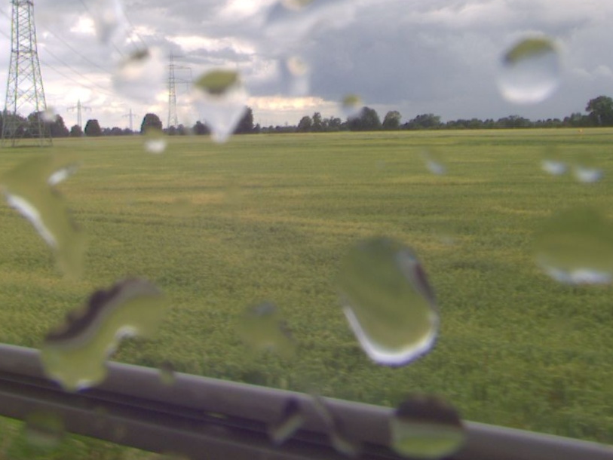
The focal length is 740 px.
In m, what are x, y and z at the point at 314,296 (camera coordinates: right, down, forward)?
(0.09, 1.08, 12.81)

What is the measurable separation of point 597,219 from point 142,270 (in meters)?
15.6

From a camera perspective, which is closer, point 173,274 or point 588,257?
point 173,274

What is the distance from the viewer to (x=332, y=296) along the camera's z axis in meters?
12.6

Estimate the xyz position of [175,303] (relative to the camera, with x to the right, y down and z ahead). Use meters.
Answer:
(-2.06, 1.10, 11.55)

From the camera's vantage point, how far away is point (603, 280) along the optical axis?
14.1 meters

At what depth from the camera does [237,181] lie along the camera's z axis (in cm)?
4309

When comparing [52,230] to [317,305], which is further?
[52,230]

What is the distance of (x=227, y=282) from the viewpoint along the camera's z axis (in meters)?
13.7

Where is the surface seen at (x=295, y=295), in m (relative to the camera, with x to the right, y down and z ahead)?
(-0.22, 1.08, 12.88)

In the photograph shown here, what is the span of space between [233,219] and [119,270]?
9110 millimetres

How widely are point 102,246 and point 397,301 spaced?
8.19 meters

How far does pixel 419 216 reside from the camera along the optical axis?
24.1 metres

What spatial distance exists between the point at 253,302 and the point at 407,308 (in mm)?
2497

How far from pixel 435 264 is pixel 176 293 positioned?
18.2ft

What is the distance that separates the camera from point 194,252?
16.9 metres

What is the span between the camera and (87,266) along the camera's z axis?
50.0 ft

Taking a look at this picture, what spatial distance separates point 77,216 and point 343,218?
29.6ft

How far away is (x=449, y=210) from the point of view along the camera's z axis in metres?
26.8

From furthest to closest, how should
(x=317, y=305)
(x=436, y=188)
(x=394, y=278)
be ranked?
(x=436, y=188) > (x=394, y=278) > (x=317, y=305)

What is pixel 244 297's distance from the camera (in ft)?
41.7

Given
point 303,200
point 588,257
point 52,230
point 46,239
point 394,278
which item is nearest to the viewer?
point 394,278

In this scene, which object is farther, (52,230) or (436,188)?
(436,188)
